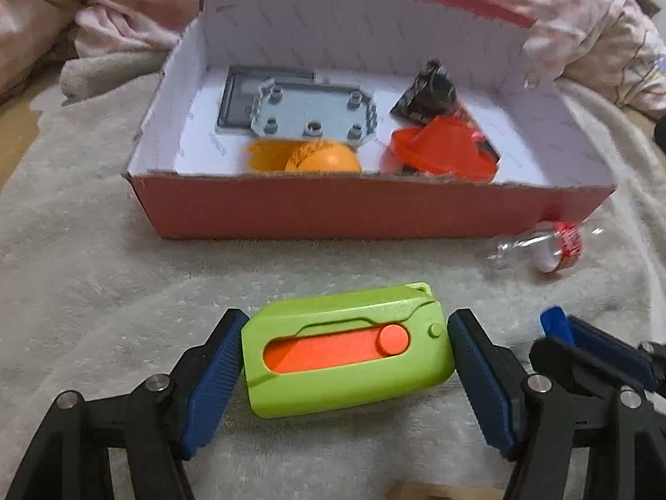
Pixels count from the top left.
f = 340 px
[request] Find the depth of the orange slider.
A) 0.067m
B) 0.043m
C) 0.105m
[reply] C)
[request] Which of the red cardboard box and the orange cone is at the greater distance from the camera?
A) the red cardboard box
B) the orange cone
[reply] B)
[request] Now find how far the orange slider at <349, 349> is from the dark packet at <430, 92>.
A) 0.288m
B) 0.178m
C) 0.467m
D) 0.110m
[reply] B)
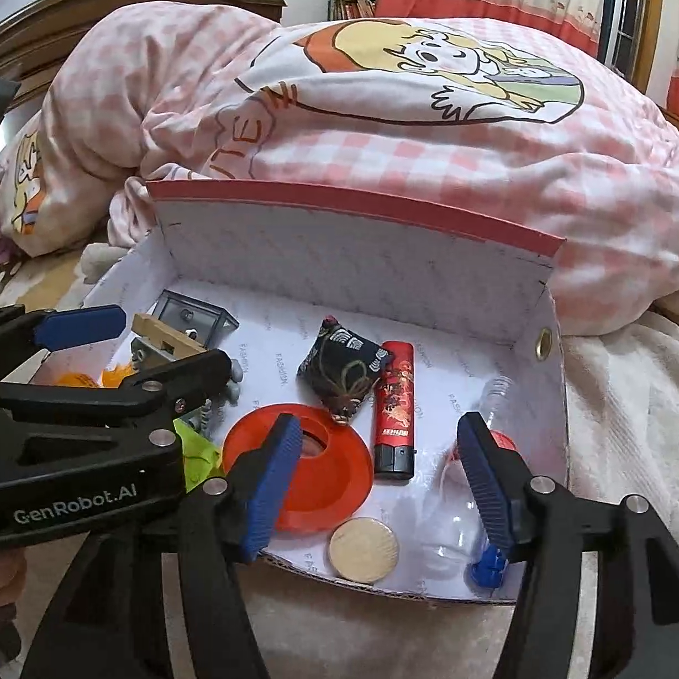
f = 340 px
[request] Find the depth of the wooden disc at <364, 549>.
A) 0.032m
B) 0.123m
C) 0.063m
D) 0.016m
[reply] B)
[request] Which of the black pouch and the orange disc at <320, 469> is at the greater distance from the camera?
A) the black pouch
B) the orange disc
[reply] A)
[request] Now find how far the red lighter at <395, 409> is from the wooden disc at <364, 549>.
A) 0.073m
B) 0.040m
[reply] A)
